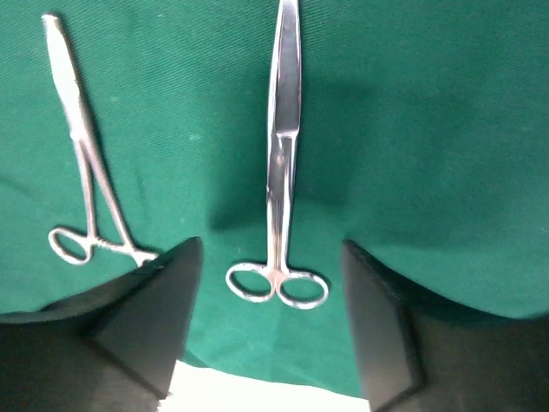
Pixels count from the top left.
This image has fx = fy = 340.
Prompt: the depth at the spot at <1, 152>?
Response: 0.152 m

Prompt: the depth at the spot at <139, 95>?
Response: 0.120 m

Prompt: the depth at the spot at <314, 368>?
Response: 0.250 m

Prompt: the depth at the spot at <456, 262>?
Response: 0.149 m

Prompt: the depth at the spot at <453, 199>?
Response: 0.127 m

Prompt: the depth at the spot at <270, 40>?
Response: 0.099 m

